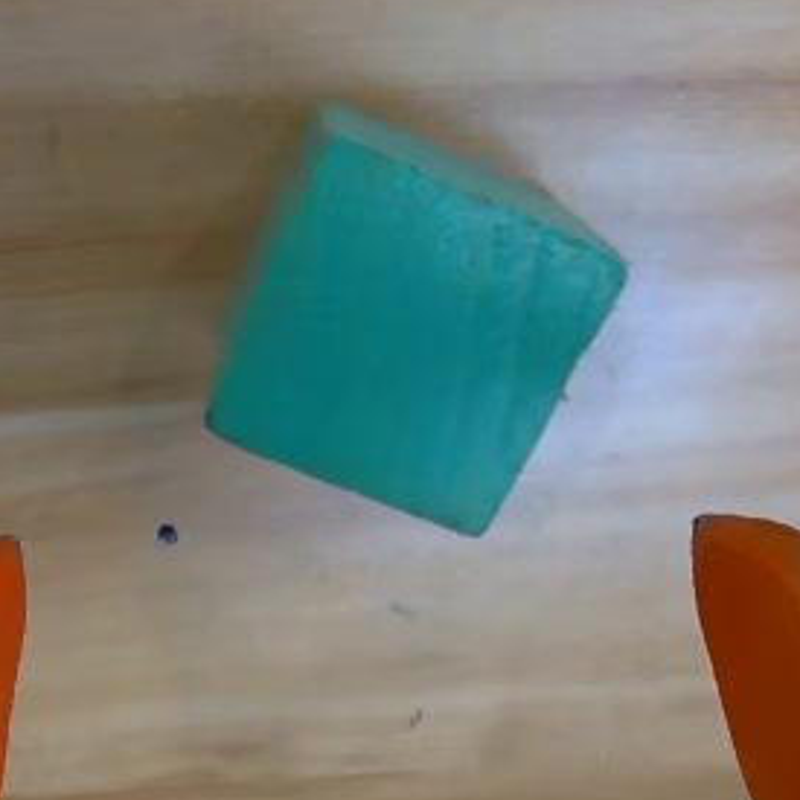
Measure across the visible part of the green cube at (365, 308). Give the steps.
True size ≈ 4.1 cm
Opposite edges: (252, 260), (559, 391)
Size in the image = √((559 − 252)² + (391 − 260)²) = 334 px
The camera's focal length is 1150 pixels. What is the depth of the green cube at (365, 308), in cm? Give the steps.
Depth = focal length × true size / size in the image = 1150 × 4.1 / 334 = 14.1 cm
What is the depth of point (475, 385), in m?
0.142
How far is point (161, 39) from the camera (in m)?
0.162
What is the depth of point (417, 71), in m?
0.164
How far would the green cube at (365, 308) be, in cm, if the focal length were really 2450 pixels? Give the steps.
Depth = focal length × true size / size in the image = 2450 × 4.1 / 334 = 30.1 cm
